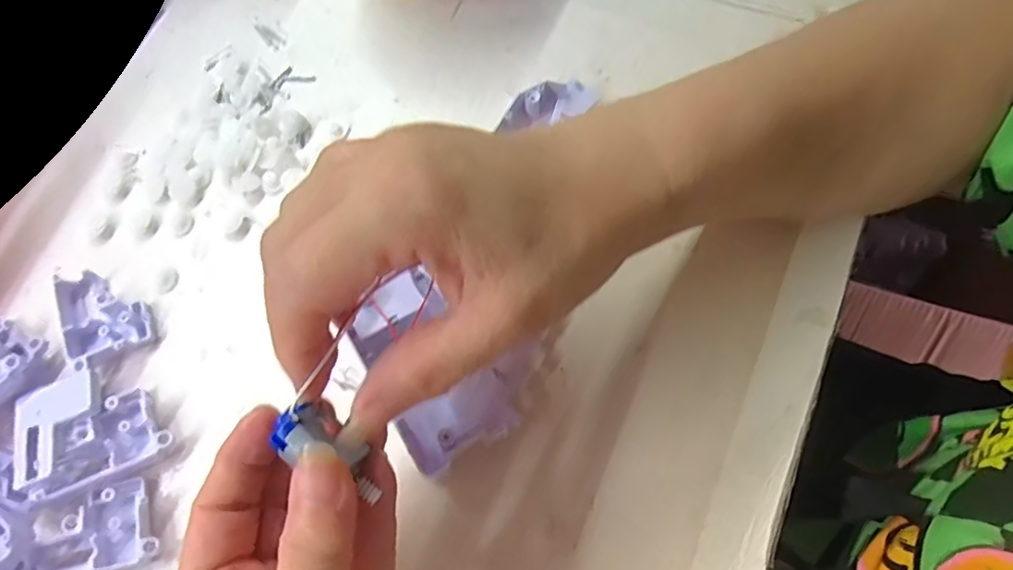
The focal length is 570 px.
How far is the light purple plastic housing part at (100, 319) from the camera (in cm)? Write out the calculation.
Opposite edges: (58, 320), (156, 320)
Actual size ≈ 4.7 cm
Apparent size = 156 − 58 = 98 px
Depth = focal length × actual size / apparent size = 570 × 4.7 / 98 = 27.3 cm
